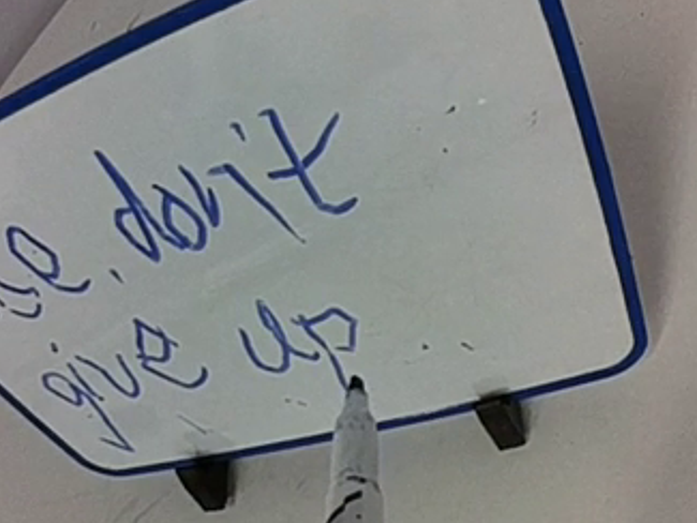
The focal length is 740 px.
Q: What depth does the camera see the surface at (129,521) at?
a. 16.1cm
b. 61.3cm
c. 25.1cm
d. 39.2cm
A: d.
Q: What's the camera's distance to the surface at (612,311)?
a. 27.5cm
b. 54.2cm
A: a.
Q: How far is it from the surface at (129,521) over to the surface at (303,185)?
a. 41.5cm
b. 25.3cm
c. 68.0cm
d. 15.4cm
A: b.
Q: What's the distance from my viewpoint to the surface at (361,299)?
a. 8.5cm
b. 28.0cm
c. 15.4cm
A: b.
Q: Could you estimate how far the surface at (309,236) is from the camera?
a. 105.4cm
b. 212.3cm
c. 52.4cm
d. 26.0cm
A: d.
